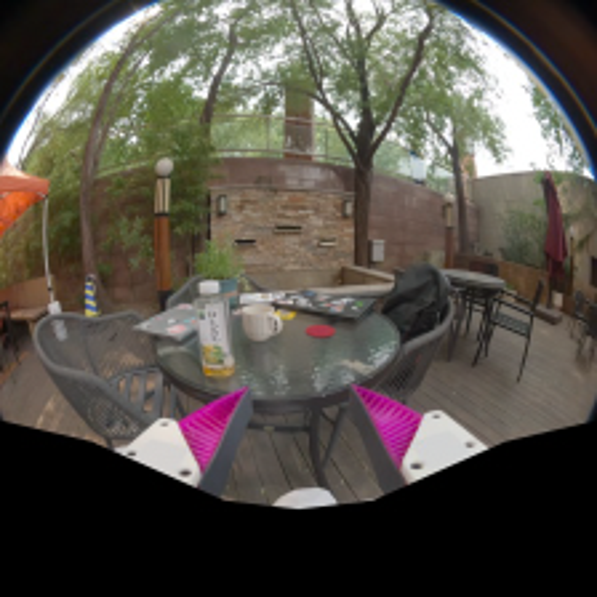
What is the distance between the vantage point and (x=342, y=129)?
127.68 inches

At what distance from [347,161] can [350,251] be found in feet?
5.430

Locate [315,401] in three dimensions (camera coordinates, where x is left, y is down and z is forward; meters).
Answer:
(-0.029, 0.188, 0.392)

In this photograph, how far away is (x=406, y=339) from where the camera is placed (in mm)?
832

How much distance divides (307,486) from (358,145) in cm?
449.1

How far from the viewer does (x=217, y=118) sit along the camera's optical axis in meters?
2.601

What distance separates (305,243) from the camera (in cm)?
366.6

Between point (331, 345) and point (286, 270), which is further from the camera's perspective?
point (286, 270)

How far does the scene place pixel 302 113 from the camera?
300.8 cm

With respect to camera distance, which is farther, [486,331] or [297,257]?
[297,257]

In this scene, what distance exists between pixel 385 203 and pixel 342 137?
1488mm

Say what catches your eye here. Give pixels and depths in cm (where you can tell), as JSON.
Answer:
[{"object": "pale cup", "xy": [257, 318], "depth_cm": 59.9}, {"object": "clear plastic bottle", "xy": [214, 331]}, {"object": "dark bag", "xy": [417, 297], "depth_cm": 87.2}, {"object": "round glass patio table", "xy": [315, 363]}, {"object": "stone wall", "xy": [281, 219], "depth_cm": 343.4}]

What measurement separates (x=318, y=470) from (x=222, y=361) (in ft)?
2.218

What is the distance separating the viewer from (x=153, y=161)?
1.926 metres

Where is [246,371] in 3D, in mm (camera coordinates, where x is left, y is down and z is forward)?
(114, 159, 472)

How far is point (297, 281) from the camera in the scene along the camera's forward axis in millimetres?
3752

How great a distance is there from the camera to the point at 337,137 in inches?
131.22

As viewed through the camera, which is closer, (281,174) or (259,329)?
(259,329)
